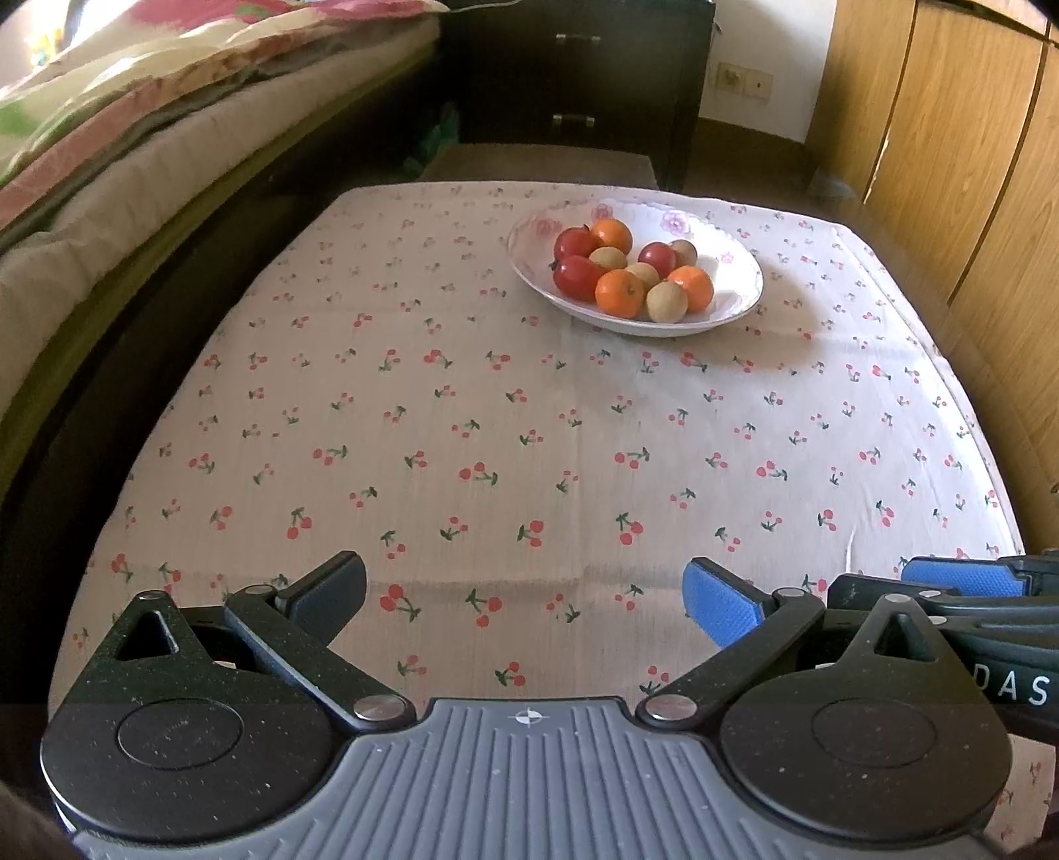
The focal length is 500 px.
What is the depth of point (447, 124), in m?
0.882
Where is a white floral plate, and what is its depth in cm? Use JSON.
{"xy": [736, 276], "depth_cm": 33.4}
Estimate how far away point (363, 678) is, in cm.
6.7
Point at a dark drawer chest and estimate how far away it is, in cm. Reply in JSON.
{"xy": [575, 73], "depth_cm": 82.9}
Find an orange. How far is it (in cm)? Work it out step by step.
Location: (619, 291)
Edge pixels: (595, 287), (644, 299)
Size in the image = √((644 - 595)² + (299 - 287)²) = 50 px
Real size ≈ 3.2 cm
Depth = focal length × real size / size in the image = 500 × 3.2 / 50 = 32.0 cm
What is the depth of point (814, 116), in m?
1.060
